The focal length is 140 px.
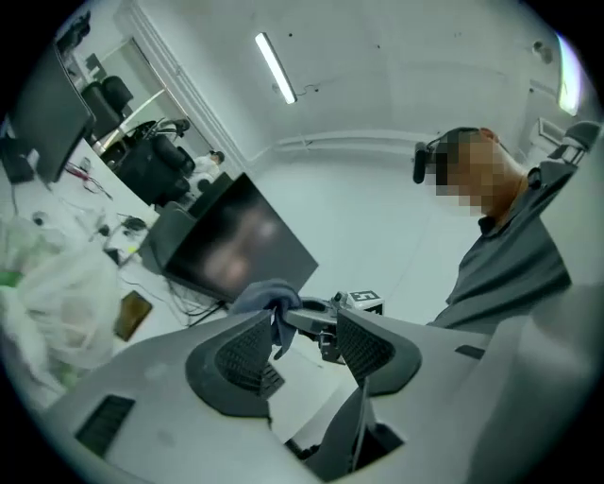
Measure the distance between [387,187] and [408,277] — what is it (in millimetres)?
1005

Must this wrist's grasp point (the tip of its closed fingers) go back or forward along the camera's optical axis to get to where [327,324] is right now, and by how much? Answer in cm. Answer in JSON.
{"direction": "forward", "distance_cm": 11.6}

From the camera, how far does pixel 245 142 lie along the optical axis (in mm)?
2574

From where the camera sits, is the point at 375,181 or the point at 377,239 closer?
the point at 377,239

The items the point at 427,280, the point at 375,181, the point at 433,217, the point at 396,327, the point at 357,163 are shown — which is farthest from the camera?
the point at 357,163

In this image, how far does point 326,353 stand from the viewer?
246mm

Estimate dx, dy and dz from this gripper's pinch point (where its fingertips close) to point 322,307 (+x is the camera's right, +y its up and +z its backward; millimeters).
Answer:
(34, -88, -172)

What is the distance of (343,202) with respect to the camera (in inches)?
62.07

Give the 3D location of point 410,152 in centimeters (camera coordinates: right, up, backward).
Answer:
(118.1, 96.8, -119.6)

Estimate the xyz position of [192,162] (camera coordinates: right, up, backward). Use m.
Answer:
(-1.099, 0.788, -1.112)

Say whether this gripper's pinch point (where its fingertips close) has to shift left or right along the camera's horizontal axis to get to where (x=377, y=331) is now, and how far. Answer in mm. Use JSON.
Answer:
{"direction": "right", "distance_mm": 36}

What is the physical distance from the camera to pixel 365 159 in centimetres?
179.5

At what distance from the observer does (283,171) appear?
2.638m

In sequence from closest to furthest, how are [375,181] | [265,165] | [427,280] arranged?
1. [427,280]
2. [375,181]
3. [265,165]

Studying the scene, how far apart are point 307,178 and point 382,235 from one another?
151.4 centimetres

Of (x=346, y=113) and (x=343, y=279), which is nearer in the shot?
(x=343, y=279)

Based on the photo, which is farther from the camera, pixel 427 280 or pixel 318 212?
pixel 318 212

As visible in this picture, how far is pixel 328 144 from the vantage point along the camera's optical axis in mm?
1972

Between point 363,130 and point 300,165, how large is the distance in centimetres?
132.1

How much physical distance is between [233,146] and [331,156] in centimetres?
198.9

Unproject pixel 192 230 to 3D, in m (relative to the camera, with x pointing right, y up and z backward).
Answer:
(-0.282, 0.027, -0.314)

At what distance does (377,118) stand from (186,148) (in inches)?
143.48

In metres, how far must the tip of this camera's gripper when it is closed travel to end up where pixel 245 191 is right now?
0.371

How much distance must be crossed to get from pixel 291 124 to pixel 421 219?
110.42 inches

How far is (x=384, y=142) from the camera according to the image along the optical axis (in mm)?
1356

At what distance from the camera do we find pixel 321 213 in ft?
5.424

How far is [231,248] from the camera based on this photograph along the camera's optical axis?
410 mm
